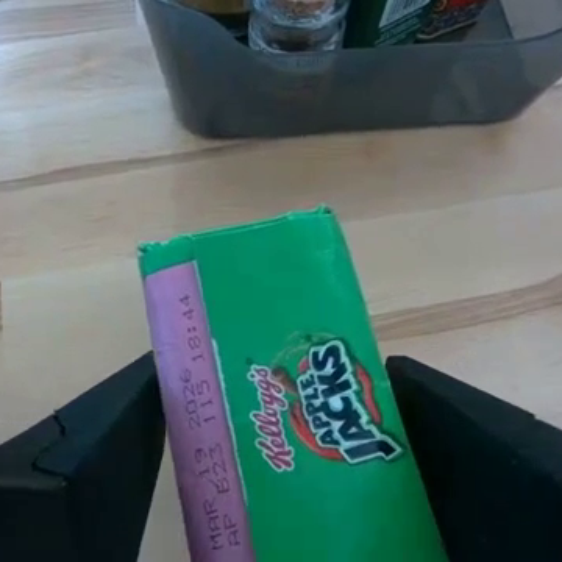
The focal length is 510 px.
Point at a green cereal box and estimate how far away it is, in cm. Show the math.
Pixel: (302, 490)
Endpoints: (169, 428), (389, 382)
Span in pixels = √((389 − 169)² + (428 − 382)²) = 225 px
Actual span ≈ 3.7 cm
Distance from the camera = focal length × actual span / span in pixels = 510 × 3.7 / 225 = 8.4 cm
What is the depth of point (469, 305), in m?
0.216
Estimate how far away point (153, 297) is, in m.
0.089
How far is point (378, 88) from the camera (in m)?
0.210
